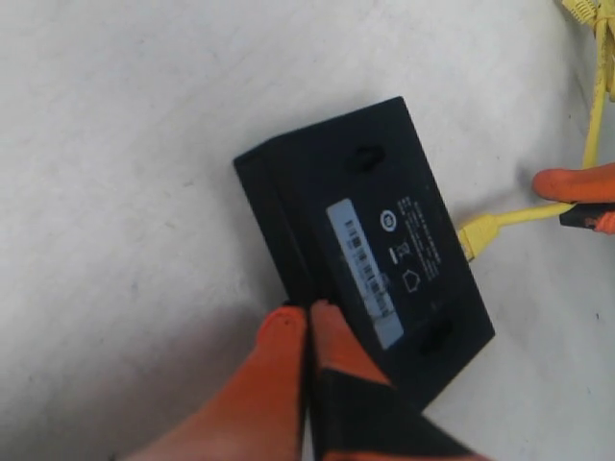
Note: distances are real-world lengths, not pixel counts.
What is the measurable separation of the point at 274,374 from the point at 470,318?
0.079 meters

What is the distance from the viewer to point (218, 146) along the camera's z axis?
0.129m

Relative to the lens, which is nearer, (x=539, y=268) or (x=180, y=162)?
(x=180, y=162)

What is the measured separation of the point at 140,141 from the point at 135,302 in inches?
1.53

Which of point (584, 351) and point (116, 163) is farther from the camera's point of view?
point (584, 351)

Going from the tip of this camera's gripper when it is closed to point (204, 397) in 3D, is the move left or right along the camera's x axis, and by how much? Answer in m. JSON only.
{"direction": "left", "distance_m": 0.026}

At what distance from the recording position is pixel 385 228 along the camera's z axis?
12.5 cm

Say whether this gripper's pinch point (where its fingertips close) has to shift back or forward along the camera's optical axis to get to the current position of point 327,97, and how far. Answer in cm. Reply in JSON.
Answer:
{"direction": "forward", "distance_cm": 3.7}

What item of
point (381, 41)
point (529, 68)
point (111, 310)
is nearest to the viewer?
point (111, 310)

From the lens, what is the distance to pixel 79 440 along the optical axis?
0.098m

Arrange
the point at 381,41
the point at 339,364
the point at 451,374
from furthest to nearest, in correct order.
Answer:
the point at 381,41 > the point at 451,374 > the point at 339,364

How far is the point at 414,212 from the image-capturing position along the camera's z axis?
0.133m

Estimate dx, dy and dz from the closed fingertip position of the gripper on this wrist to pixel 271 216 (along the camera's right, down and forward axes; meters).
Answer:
(-0.010, -0.030, 0.001)

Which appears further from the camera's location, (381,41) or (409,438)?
(381,41)

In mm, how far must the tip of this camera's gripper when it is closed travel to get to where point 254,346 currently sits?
17

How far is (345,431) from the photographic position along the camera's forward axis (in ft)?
0.214

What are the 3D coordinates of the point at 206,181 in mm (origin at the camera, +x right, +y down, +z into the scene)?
(-26, -7, 125)

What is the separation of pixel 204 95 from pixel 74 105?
3.3 centimetres

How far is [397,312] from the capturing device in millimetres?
122

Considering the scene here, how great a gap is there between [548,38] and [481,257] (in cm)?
14.8

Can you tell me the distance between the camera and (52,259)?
101 millimetres

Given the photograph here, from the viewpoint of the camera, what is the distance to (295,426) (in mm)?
67

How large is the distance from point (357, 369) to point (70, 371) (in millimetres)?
60

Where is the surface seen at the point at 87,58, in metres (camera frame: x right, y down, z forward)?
(-0.052, -0.036, 0.113)

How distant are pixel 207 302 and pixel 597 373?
0.681 feet

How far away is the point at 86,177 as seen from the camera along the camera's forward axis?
0.355 ft

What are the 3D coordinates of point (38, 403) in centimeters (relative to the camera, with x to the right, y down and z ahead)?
(-5.3, 3.9, 9.5)
